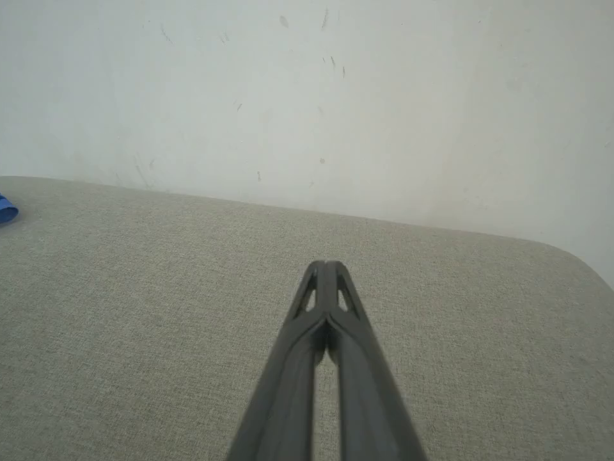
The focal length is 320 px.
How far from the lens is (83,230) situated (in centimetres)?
40.3

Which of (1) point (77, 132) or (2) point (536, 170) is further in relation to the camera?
(1) point (77, 132)

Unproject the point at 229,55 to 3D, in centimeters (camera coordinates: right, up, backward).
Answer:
(-12.8, 28.7, -52.1)

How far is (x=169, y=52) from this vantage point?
1.768ft

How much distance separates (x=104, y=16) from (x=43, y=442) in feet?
2.01

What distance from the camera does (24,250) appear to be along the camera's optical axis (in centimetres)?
36.2

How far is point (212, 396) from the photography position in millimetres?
235

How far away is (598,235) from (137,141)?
91.4 centimetres

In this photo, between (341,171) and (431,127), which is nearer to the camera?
(431,127)

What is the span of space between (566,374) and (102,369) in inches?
15.31

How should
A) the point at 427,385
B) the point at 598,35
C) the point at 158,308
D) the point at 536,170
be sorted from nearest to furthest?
1. the point at 427,385
2. the point at 158,308
3. the point at 598,35
4. the point at 536,170

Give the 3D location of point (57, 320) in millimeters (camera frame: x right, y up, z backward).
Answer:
(-217, -78, -282)

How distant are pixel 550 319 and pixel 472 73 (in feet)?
1.19

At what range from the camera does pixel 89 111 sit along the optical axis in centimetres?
63.3

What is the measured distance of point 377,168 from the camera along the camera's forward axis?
573 mm

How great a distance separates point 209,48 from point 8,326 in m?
0.46

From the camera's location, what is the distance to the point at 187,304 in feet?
0.99

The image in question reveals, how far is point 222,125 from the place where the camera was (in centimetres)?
59.0

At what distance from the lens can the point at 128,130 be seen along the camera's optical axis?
0.64 m

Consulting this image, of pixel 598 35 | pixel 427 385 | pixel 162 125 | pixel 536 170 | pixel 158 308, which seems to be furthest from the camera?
pixel 162 125

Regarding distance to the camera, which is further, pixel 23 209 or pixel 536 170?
pixel 536 170

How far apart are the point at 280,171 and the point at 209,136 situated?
14.7cm

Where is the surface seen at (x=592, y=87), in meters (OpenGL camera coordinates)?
(0.428, 0.215, -0.433)
